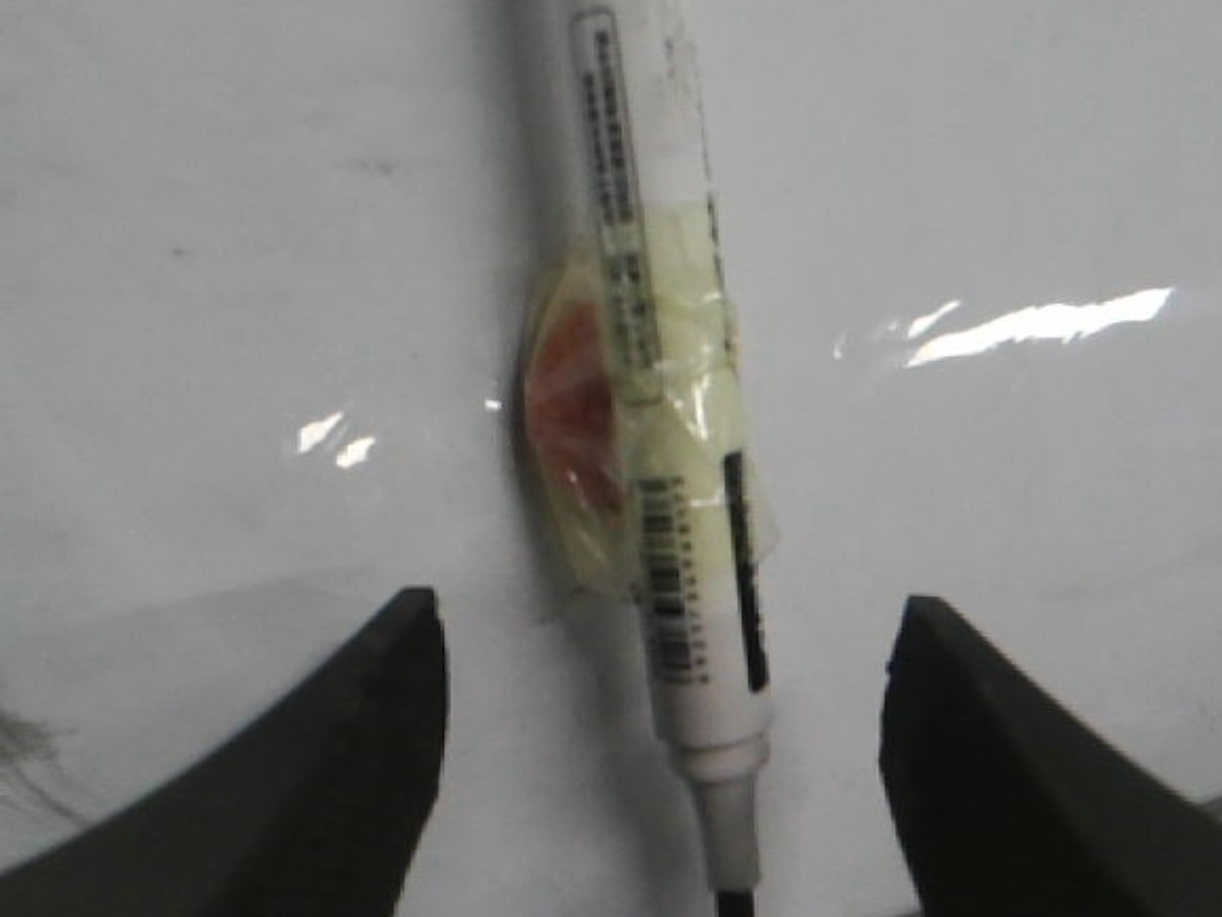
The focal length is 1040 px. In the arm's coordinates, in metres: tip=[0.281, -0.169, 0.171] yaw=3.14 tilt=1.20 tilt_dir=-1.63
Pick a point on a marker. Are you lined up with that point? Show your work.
Marker: pixel (671, 369)
Spot straight below the gripper: (666, 679)
Gap right in the picture ≈ -0.004 m
Gap up in the picture ≈ 0.024 m
Picture right, in the arm's axes = (cos(yaw), sin(yaw)) = (cos(3.14), sin(3.14)) = (-1.000, 0.002)
Picture up, in the arm's axes = (-sin(yaw), cos(yaw)) = (-0.002, -1.000)
Move = gap right × picture right + gap up × picture up = -0.004 × (-1.000, 0.002) + 0.024 × (-0.002, -1.000) = (0.004, -0.024) m
New position = tip + move = (0.281, -0.169) + (0.004, -0.024) = (0.285, -0.193) m
Distance to move = √(0.004² + (-0.024)²) = 0.024 m
Lined up (within 0.02 m)? 0.024 ≥ 0.02, so no
